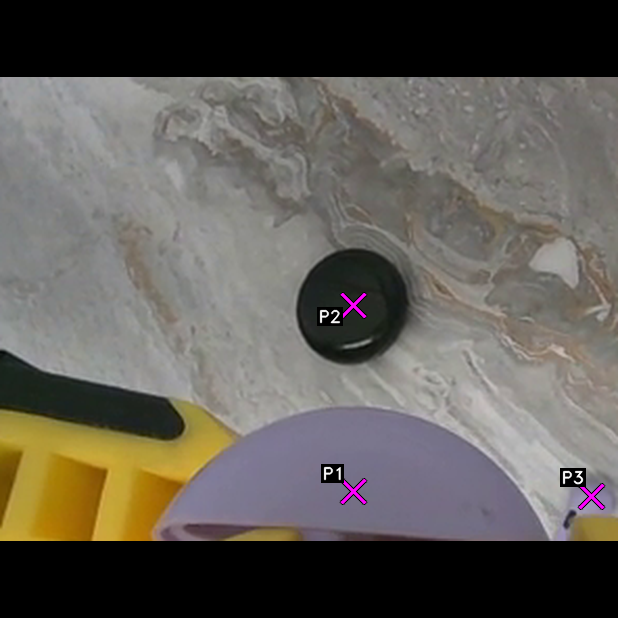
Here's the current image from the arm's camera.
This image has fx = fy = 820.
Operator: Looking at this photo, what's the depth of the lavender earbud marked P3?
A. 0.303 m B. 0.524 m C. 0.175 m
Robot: A. 0.303 m
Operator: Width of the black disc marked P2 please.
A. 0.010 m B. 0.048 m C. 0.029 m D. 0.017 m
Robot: B. 0.048 m
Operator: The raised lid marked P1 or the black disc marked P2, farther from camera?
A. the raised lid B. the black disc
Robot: B. the black disc
